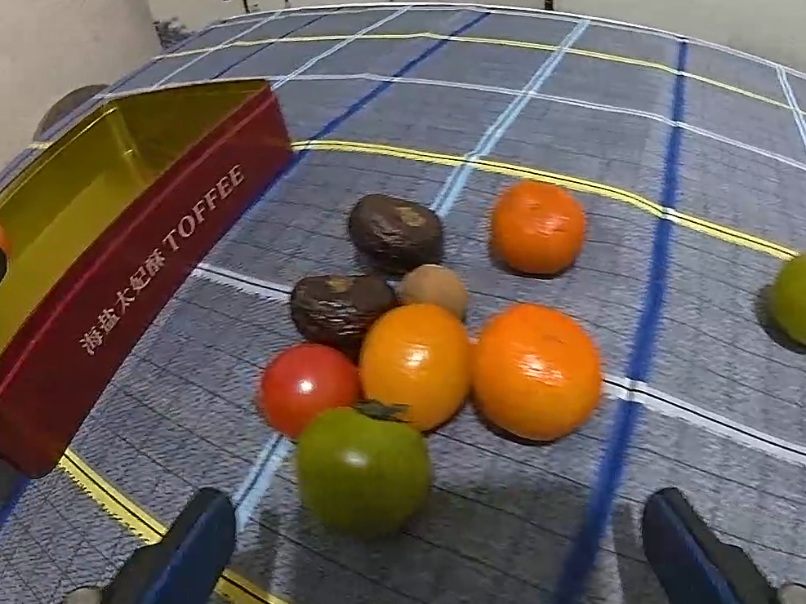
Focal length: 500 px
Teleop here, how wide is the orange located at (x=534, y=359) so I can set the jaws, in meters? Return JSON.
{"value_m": 0.036}

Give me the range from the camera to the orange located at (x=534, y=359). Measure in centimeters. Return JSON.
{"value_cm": 13.6}

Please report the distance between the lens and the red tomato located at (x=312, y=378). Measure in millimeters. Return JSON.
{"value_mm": 145}

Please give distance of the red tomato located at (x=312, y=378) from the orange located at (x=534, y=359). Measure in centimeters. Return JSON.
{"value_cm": 6.4}

